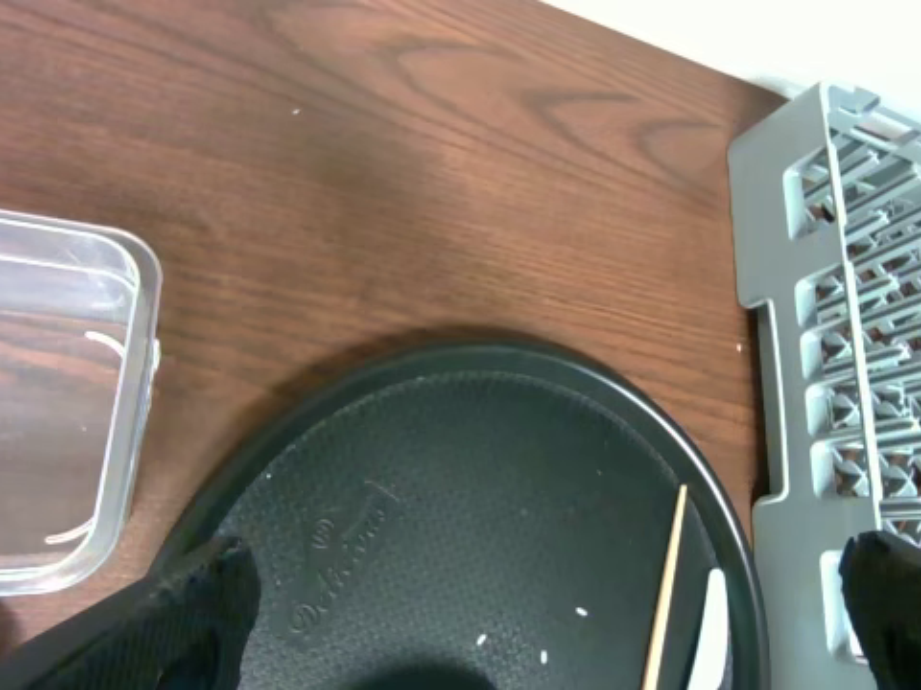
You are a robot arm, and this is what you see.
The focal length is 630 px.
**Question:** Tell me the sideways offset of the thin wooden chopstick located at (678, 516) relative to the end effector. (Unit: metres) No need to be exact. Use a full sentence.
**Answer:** The left/right displacement of the thin wooden chopstick located at (678, 516) relative to the tool tip is 0.08 metres to the right.

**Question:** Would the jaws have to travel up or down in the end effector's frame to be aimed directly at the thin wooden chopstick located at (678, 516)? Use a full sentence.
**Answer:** In the gripper's own frame, the vertical direction toward the thin wooden chopstick located at (678, 516) is down.

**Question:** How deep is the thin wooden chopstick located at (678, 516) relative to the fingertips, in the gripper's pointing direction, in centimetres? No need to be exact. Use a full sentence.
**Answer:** Ignoring sideways offset, the thin wooden chopstick located at (678, 516) is ahead of the fingertips along the gripper's axis by 26 centimetres.

